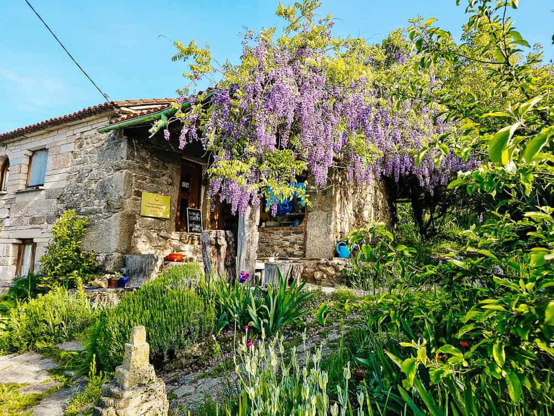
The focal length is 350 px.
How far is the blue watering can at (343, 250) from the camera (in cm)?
665.6
